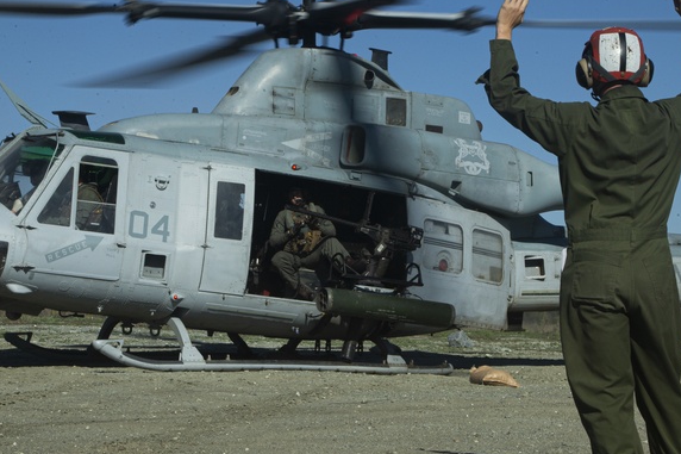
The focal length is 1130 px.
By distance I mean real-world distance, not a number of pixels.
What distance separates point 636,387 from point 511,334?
1990 cm

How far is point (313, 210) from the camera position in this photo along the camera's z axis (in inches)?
454

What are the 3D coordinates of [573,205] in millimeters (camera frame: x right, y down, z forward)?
(890, -82, 4289)

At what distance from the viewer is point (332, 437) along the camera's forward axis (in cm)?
668

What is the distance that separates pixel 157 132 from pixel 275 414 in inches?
169

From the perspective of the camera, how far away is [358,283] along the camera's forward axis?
1163cm

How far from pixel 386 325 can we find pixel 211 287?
2.03 meters

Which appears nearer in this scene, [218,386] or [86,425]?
[86,425]

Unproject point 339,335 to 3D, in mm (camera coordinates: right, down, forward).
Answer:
(-4, 1150, 12022)

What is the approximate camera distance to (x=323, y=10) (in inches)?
437

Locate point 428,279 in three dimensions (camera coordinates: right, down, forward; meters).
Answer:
(0.93, 0.56, 11.96)

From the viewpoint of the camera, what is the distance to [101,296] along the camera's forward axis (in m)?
10.7

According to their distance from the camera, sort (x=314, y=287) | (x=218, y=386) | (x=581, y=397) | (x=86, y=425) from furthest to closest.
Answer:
(x=314, y=287) → (x=218, y=386) → (x=86, y=425) → (x=581, y=397)

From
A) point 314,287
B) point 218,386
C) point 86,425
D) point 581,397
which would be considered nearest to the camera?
point 581,397

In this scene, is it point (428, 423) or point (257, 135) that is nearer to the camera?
point (428, 423)

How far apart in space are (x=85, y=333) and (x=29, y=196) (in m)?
8.19

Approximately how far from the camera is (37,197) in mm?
10426

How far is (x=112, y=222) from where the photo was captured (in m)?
10.7

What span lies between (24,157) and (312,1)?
3.15 metres

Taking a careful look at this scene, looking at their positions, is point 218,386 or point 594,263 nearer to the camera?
point 594,263

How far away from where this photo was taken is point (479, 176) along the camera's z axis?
12.4 metres

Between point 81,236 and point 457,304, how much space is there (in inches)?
159

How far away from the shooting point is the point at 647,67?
4.41 metres
